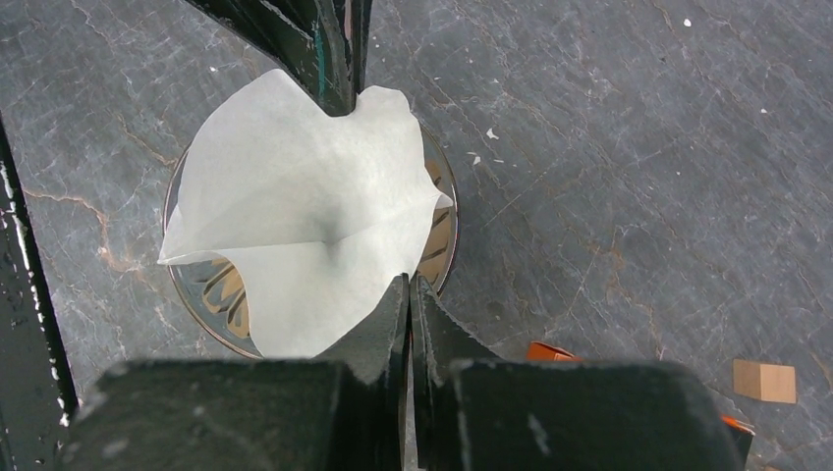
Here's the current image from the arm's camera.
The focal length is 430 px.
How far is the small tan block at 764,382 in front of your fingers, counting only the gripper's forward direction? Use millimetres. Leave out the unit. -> 26
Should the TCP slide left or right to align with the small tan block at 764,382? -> right
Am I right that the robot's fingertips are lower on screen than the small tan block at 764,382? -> no
